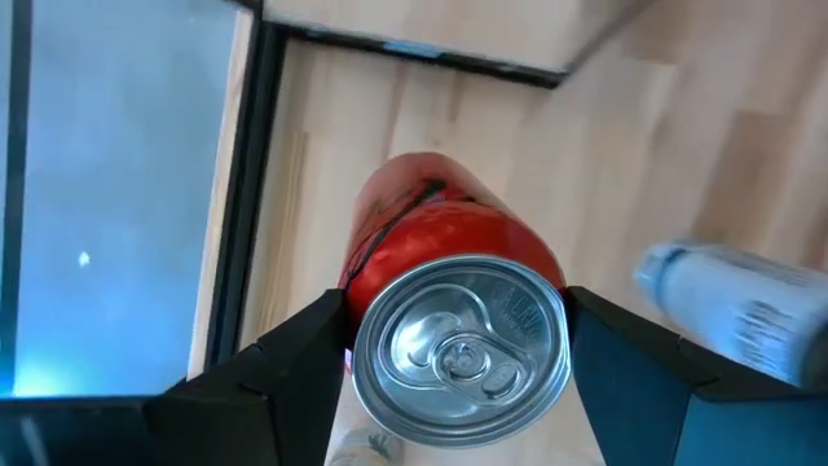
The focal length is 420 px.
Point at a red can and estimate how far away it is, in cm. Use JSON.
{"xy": [430, 215], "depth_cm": 10.3}
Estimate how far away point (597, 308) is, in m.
0.09
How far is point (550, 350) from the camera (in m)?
0.10
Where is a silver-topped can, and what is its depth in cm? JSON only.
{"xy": [461, 348], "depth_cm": 9.8}
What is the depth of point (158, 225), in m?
1.26
